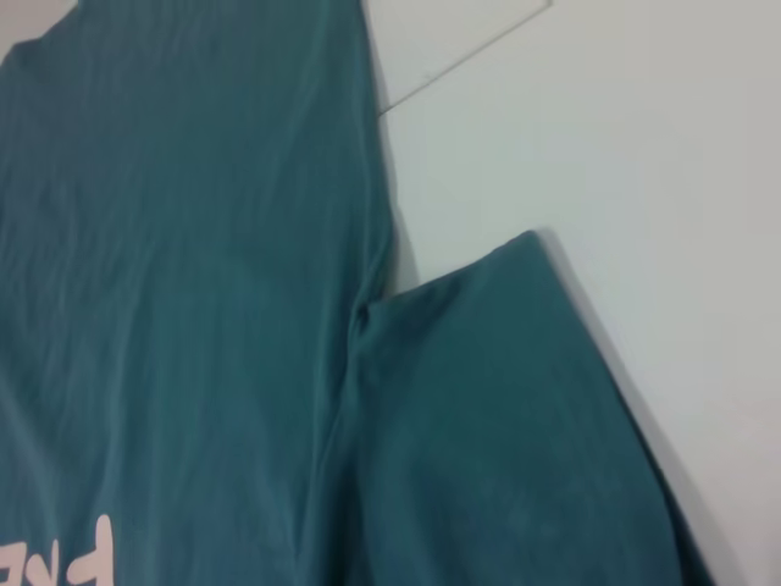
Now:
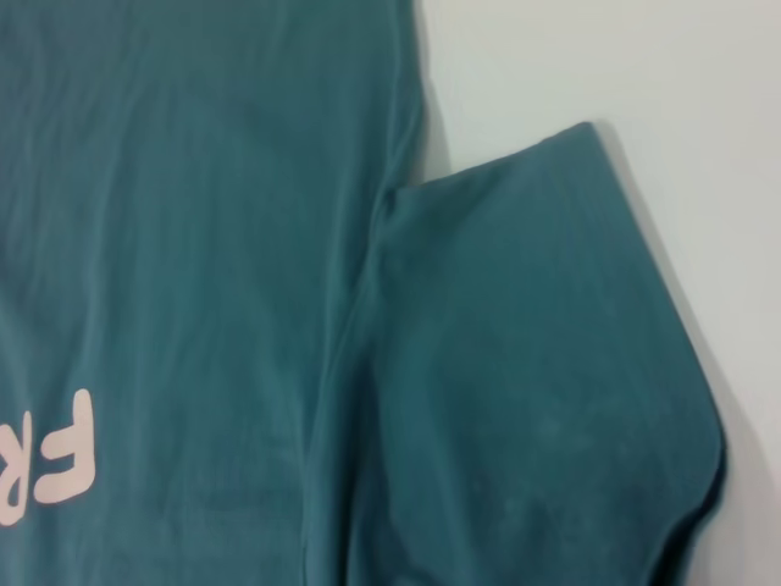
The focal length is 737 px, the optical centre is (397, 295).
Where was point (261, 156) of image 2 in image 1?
[258, 286]
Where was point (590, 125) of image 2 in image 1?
[534, 233]
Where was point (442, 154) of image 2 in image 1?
[410, 270]
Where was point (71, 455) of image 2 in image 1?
[93, 580]
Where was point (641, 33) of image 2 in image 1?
[571, 151]
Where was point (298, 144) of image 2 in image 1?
[288, 272]
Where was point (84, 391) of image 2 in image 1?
[105, 516]
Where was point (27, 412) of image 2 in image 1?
[55, 540]
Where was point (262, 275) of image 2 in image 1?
[259, 393]
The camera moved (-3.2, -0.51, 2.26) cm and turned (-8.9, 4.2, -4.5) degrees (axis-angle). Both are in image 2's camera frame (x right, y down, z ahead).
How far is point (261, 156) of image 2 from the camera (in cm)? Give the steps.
Match in image 1: (258, 286)
Lens distortion: small
Without the rotation = (258, 286) rotated by (8.9, -4.2, 4.5) degrees = (204, 156)
Parallax in x = 204 - 261 = -57 px
Pixels from centre = 204 - 397 = -193 px
Depth = (focal length * move right - pixels from centre * move ahead) / parallax = (737 * (-3.2) - (-193) * 2.26) / (-57) = (-2358.4 - (-436.18)) / (-57) = -1922.22 / (-57) = 33.7 cm
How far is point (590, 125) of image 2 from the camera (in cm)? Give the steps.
Match in image 1: (534, 233)
Lens distortion: small
Without the rotation = (534, 233) rotated by (8.9, -4.2, 4.5) degrees = (490, 126)
Parallax in x = 490 - 590 = -100 px
Pixels from centre = 490 - 397 = 93 px
Depth = (focal length * move right - pixels from centre * move ahead) / parallax = (737 * (-3.2) - 93 * 2.26) / (-100) = (-2358.4 - 210.18) / (-100) = -2568.58 / (-100) = 25.7 cm
